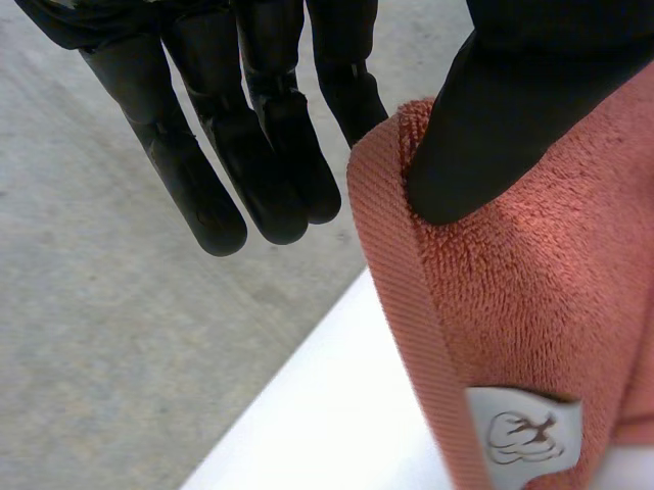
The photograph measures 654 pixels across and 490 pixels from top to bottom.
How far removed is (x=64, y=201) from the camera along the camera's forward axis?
0.60 meters

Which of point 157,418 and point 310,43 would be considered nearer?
point 157,418

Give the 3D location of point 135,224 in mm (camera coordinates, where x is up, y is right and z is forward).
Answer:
(39, -306, 635)

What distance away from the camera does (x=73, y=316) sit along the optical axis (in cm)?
58.6

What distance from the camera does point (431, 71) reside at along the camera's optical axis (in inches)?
35.67

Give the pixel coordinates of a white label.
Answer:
[521, 434]

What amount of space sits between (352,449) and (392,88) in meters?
0.74

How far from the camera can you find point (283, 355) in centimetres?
69.4

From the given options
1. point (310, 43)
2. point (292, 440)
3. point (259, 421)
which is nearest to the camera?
point (292, 440)

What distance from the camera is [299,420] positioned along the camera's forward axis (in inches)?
18.56

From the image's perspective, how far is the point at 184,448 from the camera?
617mm

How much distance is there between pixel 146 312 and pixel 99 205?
182mm

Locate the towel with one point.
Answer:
(531, 306)

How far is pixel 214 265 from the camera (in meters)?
0.67

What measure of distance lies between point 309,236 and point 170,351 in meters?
0.30

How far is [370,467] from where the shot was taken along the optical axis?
31.9 cm

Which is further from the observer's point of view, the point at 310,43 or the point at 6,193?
the point at 310,43

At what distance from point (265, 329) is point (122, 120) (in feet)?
1.37

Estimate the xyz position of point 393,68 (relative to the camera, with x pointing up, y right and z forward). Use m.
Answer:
(0.391, 0.143, 0.868)
